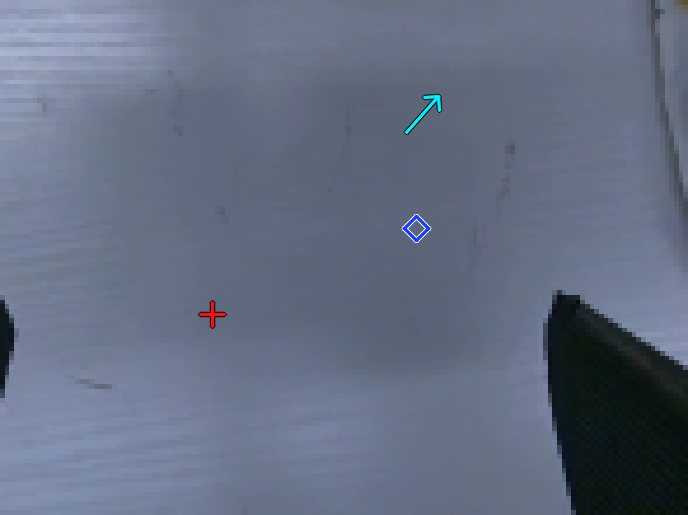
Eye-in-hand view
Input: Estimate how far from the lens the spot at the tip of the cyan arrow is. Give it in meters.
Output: 0.293
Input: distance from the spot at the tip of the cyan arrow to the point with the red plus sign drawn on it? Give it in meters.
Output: 0.099
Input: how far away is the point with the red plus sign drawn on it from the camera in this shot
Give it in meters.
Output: 0.298
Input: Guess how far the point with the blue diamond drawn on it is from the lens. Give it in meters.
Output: 0.302
